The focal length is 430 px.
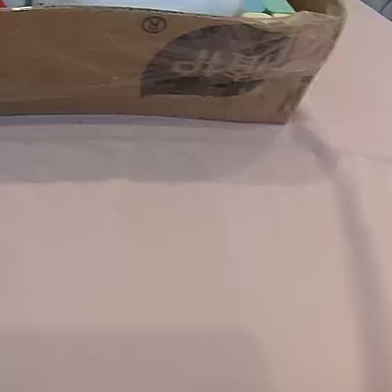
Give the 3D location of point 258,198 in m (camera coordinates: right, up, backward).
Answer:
(0.027, 0.000, -0.183)

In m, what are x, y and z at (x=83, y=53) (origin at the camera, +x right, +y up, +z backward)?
(-0.042, 0.059, -0.163)

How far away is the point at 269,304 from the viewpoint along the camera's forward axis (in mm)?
144

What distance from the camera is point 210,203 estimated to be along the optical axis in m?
0.174

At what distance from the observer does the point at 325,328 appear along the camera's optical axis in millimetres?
141

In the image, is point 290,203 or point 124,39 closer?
point 124,39

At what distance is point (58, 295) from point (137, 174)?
6.8cm

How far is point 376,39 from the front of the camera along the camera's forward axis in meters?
0.483

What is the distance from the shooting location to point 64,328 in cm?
11.9

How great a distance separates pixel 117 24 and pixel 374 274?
0.140 m

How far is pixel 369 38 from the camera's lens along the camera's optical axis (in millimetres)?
476

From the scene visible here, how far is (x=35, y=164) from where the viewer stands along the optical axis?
0.171 metres

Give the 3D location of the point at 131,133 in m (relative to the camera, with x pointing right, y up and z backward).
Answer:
(-0.029, 0.030, -0.199)

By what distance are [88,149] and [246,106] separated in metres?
0.084

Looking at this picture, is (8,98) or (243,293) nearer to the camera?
(243,293)

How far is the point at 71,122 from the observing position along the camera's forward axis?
0.198 meters

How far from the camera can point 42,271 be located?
0.132 meters

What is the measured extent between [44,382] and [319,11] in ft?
0.675

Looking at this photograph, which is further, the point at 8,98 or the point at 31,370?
the point at 8,98

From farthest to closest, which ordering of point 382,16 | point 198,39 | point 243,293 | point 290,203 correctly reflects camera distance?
1. point 382,16
2. point 290,203
3. point 198,39
4. point 243,293

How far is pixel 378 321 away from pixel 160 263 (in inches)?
3.46

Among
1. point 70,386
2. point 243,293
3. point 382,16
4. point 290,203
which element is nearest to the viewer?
point 70,386

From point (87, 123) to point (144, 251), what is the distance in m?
0.082
